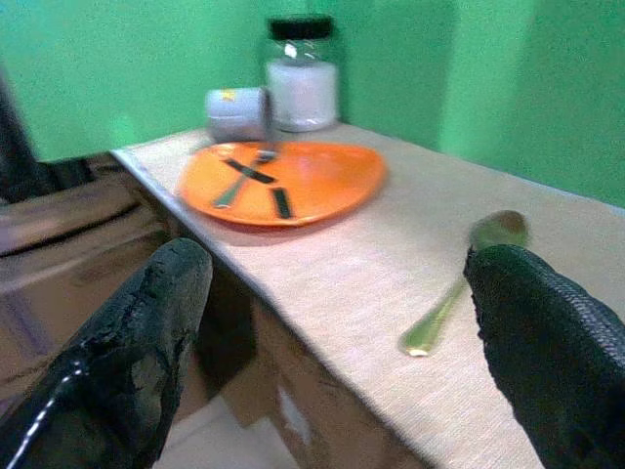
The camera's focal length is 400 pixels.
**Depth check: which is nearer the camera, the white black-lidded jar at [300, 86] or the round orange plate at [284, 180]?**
round orange plate

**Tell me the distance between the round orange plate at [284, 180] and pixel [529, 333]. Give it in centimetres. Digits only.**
37.8

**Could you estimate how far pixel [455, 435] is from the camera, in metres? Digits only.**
0.187

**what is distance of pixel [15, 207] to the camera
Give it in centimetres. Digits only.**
81.5

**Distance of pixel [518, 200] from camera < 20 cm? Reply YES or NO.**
NO.

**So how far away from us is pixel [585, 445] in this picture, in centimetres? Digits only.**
6.2

